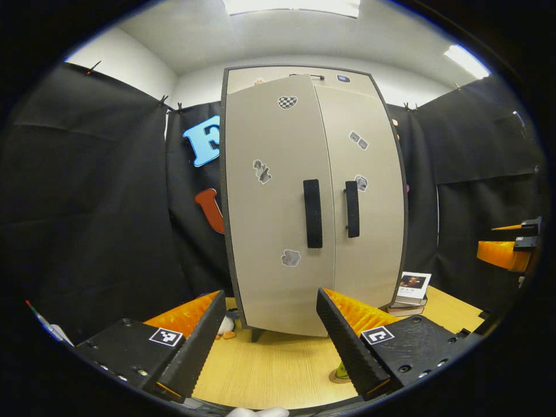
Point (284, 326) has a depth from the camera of 44.0 centimeters.
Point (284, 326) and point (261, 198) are 41.6 centimeters apart.
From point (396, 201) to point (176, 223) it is 112.7 centimeters.
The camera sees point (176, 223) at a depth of 103.5 centimeters.
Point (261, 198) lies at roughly 42.9 centimeters from the camera.
